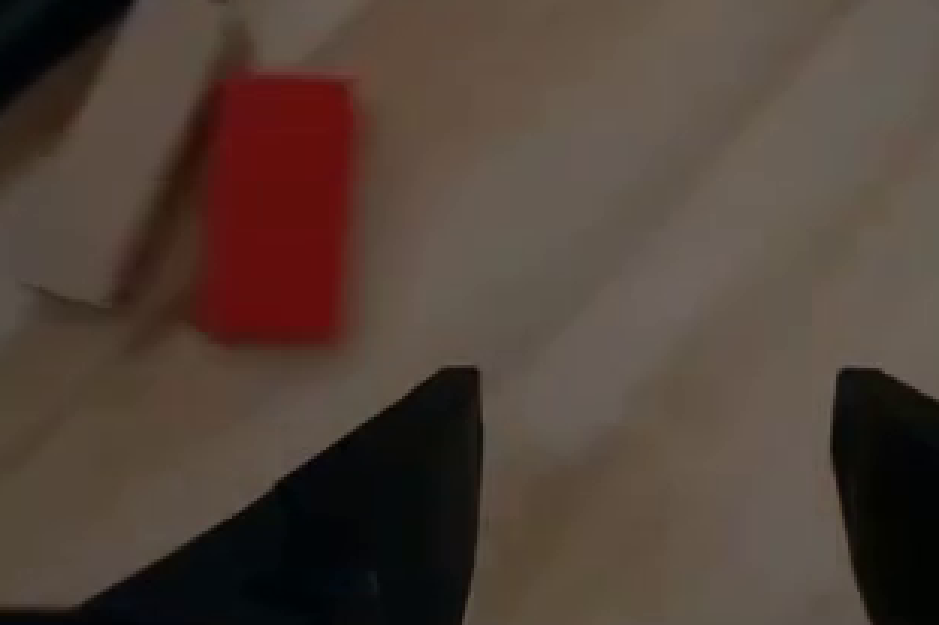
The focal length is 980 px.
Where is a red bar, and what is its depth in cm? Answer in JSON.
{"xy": [276, 206], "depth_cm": 21.9}
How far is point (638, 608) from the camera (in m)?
0.219
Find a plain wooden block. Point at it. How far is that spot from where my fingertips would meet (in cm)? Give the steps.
Where the fingertips would meet: at (668, 422), depth: about 11.0 cm
Plain wooden block: at (122, 152), depth: about 22.0 cm
Forward = object depth - fingertip depth = 22.0 - 11.0 = 11.0 cm
Right of the fingertips: about -11.3 cm
Down from the fingertips: about -4.1 cm
Distance = sqrt(forward^2 + right^2 + down^2) = sqrt(11.0^2 + (-11.3)^2 + (-4.1)^2) = 16.3 cm
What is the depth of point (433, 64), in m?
0.249
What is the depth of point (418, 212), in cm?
23.8
